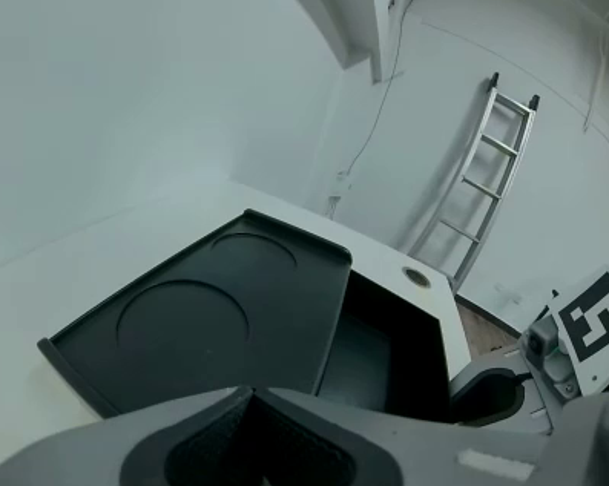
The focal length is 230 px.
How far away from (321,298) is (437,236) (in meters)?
1.99

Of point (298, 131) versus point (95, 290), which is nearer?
point (95, 290)

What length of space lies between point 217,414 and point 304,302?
0.12 metres

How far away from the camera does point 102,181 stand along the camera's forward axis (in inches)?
10.08

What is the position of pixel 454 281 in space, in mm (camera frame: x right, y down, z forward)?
(869, 192, 1271)

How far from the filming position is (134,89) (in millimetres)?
250

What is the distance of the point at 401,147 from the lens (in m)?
1.81

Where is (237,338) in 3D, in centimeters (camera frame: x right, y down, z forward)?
(-3.9, 5.7, 12.6)

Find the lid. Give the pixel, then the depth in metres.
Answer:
[198, 313], 0.129 metres

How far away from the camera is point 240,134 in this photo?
1.852 ft

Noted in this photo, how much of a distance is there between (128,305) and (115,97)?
306 mm

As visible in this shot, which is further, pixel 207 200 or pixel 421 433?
pixel 207 200

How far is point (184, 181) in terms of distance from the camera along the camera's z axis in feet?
1.46

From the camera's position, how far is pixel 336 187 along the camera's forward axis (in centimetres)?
198.3

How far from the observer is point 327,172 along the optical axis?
1.71 metres

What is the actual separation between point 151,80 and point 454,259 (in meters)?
2.22

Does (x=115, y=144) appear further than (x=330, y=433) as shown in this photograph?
Yes

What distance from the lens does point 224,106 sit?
0.46 m
